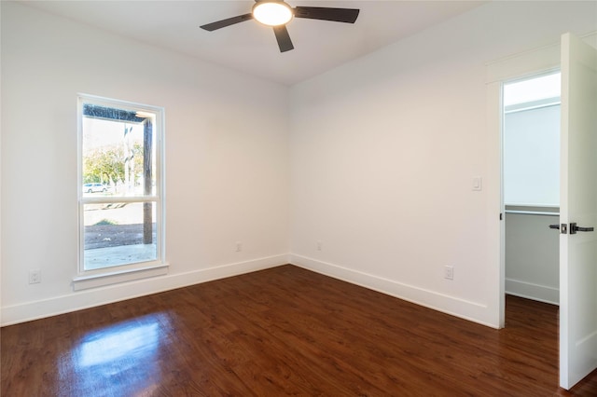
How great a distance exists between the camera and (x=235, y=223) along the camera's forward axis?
4.10 meters

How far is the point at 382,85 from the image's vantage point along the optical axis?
11.2 feet

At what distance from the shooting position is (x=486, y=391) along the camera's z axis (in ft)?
5.71

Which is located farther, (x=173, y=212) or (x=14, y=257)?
(x=173, y=212)

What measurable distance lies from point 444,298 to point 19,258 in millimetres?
3904

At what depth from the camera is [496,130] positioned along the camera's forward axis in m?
2.49

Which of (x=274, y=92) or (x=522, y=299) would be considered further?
(x=274, y=92)

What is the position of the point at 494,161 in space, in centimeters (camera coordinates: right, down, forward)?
(164, -31, 251)

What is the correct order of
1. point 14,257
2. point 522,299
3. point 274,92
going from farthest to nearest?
point 274,92 > point 522,299 > point 14,257

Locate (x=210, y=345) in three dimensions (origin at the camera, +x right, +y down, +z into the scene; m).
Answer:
(-0.67, 1.12, 2.28)

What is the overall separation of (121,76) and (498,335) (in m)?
4.26

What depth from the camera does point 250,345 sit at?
228cm

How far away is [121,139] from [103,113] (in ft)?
1.00

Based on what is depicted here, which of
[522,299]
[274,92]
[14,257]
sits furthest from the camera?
[274,92]

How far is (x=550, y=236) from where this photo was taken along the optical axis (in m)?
3.07

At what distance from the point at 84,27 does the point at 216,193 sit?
2.14m

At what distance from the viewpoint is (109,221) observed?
3.21 m

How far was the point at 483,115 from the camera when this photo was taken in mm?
2594

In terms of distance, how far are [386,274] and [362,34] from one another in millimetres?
2588

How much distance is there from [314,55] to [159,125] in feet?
6.55

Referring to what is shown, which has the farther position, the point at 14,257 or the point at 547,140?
the point at 547,140

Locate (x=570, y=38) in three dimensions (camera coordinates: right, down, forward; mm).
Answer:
(1570, -924, 1729)

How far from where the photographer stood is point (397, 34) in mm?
3070
